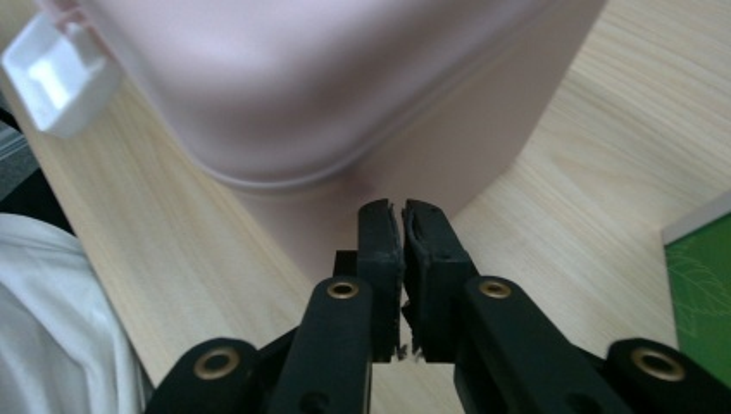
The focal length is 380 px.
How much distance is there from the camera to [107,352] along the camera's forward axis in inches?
8.53

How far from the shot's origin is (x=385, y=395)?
17.2 cm

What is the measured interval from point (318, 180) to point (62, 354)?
0.726ft

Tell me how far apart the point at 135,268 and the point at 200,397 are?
0.190 m

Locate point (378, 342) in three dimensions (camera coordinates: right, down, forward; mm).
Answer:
(3, 28, 77)

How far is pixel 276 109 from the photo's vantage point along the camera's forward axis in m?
0.066

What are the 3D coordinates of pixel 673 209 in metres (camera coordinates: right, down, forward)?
(0.167, 0.002, 0.202)

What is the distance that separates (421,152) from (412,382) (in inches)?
4.75

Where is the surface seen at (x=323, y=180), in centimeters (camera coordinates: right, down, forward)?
(-0.9, -0.6, 7.9)

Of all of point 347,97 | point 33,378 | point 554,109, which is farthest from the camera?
point 554,109

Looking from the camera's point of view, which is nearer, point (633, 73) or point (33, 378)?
point (33, 378)

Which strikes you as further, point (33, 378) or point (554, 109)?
point (554, 109)

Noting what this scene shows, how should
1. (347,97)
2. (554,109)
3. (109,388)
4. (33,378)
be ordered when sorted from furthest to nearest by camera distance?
(554,109), (109,388), (33,378), (347,97)

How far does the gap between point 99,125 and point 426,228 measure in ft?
0.881

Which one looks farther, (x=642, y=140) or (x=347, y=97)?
(x=642, y=140)

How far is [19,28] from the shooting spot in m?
0.309

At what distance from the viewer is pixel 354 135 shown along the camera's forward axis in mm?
74

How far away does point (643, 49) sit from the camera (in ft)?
0.832

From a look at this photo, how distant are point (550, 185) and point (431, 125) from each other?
0.494ft

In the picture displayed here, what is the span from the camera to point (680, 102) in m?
0.232

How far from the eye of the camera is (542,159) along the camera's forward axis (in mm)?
221

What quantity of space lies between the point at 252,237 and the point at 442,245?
15.6 centimetres

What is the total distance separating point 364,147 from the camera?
78 millimetres
